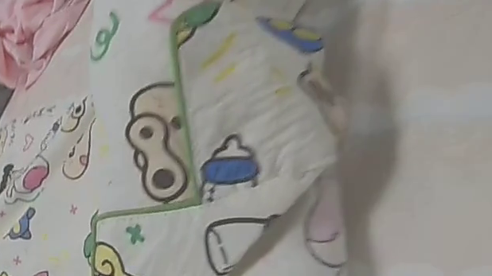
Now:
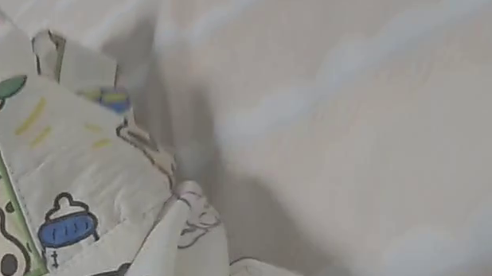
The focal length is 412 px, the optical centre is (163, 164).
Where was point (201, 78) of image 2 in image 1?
[400, 44]
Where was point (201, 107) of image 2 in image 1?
[393, 74]
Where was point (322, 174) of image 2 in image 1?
out of view
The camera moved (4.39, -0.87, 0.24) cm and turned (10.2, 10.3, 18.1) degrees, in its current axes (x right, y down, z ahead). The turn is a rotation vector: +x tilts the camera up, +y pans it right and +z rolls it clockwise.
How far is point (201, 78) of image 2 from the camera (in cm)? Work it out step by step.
In image 1: (400, 44)
Lens distortion: too large to triangulate
Depth by eye ≈ 20.9 cm
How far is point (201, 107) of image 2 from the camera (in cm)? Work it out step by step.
In image 1: (393, 74)
Lens distortion: too large to triangulate
Depth by eye ≈ 20.3 cm
